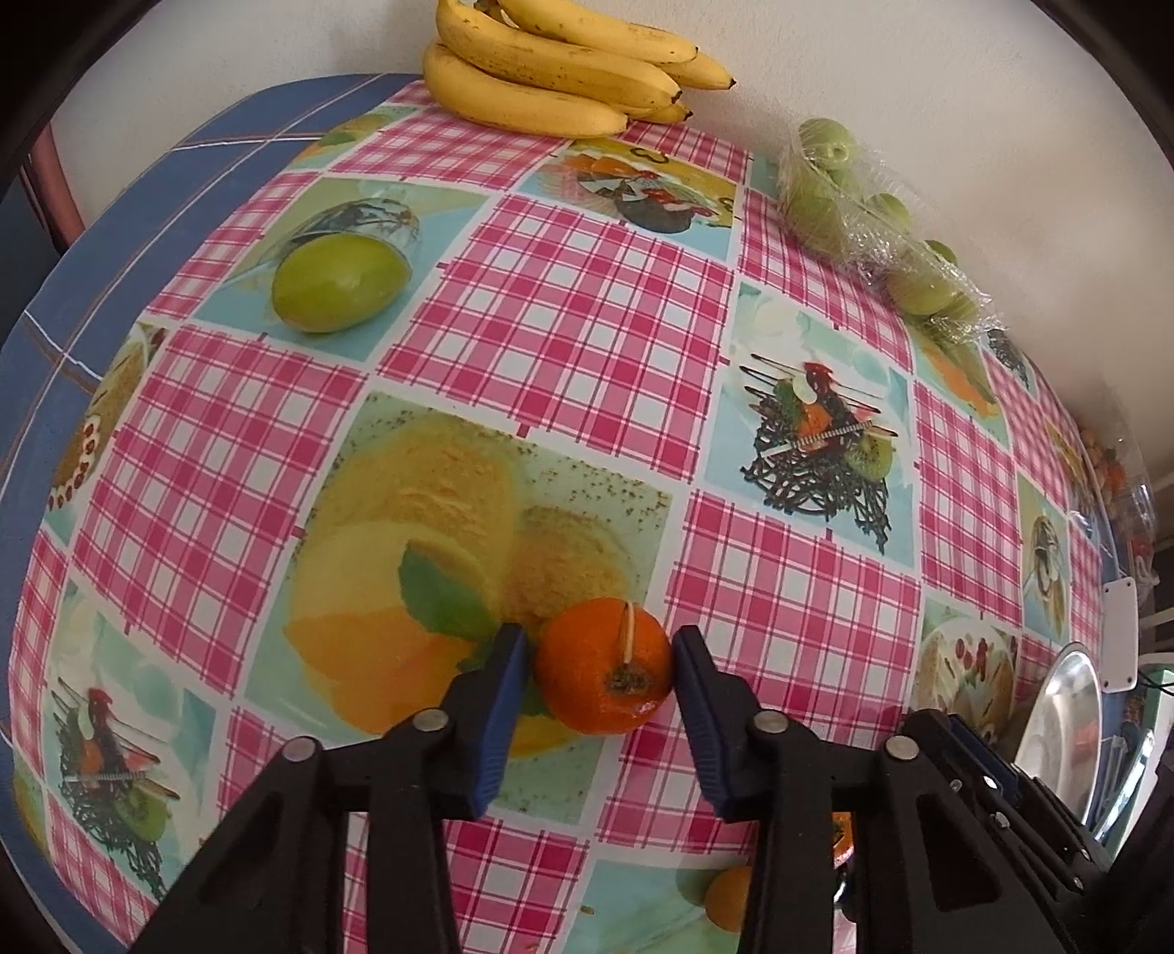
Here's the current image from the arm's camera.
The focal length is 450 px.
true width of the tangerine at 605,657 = 35 mm
